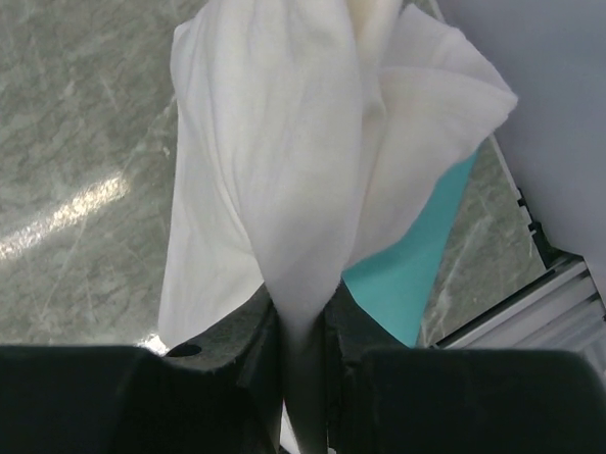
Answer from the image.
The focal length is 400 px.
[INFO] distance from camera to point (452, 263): 0.38 m
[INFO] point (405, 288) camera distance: 0.34 m
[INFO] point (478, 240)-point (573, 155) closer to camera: Point (573, 155)
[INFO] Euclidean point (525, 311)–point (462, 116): 0.28 m
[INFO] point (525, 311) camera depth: 0.40 m
